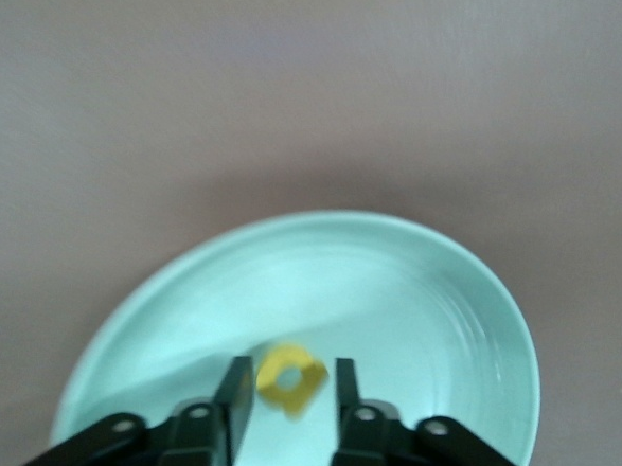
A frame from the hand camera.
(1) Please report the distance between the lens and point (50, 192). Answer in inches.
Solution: approx. 6 inches
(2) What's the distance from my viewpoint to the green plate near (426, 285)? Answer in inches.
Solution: approx. 7 inches
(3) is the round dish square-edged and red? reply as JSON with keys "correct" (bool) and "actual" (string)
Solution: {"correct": false, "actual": "the dish is round and light turquoise"}
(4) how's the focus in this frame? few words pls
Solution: Soft and blurry overall
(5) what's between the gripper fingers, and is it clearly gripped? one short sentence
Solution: A small yellow piece with a hole in it appears between the open fingers, but it doesn't look clearly gripped.
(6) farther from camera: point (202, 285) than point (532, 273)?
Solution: no
